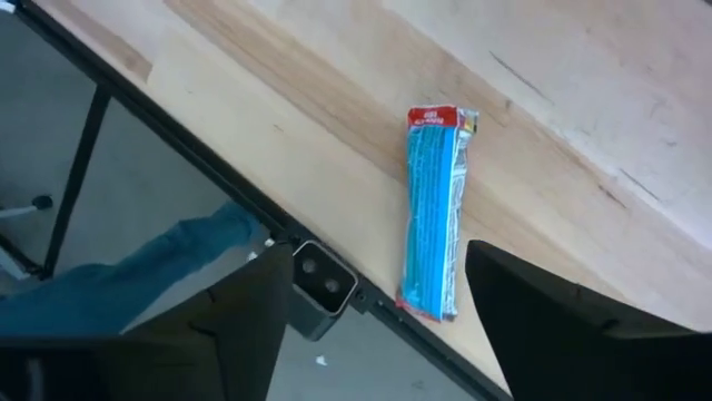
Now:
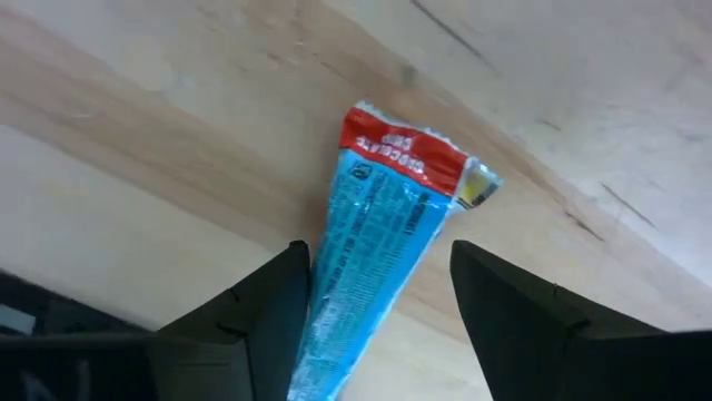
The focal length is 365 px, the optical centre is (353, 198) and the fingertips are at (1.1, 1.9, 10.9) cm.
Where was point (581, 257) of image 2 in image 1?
[612, 219]
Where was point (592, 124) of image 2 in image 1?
[608, 132]
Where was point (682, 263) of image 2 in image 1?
[688, 231]
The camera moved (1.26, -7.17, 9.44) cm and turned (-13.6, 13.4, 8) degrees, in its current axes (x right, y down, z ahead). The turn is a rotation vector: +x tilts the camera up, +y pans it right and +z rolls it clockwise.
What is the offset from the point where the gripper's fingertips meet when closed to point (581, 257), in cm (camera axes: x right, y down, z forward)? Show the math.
In image 1: (612, 219)
Lens distortion: small
With the camera's turn undone = (612, 219) rotated by (13.6, -13.4, -8) degrees = (499, 107)
Shift in y = 107 - 257 = -150 px
Pixels from centre = 107 - 198 = -91 px
Depth = (focal length * move down - pixels from centre * move ahead) / shift = (365 * (-7.17) - (-91) * 9.44) / (-150) = (-2617.05 - (-859.04)) / (-150) = -1758.01 / (-150) = 11.7 cm
Right of the camera = (x - centre x) * depth / focal length = (581 - 353) * 11.7 / 365 = 7.3 cm
Down from the camera = (y - centre y) * depth / focal length = (257 - 198) * 11.7 / 365 = 1.9 cm
Offset = (right, down, depth) - fingertips = (7.3, 1.9, 11.7) - (1.1, 1.9, 10.9) = (6.2, 0.0, 0.8) cm
Would the fingertips close on that exact spot? no
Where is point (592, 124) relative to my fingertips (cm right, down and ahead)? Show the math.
In image 1: (608, 132)
Lens distortion: small
With the camera's turn undone = (608, 132) rotated by (13.6, -13.4, -8) degrees = (495, 22)
Shift in y = 22 - 124 = -102 px
Pixels from centre = 22 - 198 = -176 px
Depth = (focal length * move down - pixels from centre * move ahead) / shift = (365 * (-7.17) - (-176) * 9.44) / (-102) = (-2617.05 - (-1661.44)) / (-102) = -955.61 / (-102) = 9.4 cm
Right of the camera = (x - centre x) * depth / focal length = (592 - 353) * 9.4 / 365 = 6.2 cm
Down from the camera = (y - centre y) * depth / focal length = (124 - 198) * 9.4 / 365 = -1.9 cm
Offset = (right, down, depth) - fingertips = (6.2, -1.9, 9.4) - (1.1, 1.9, 10.9) = (5.1, -3.8, -1.5) cm
Would the fingertips close on that exact spot? no
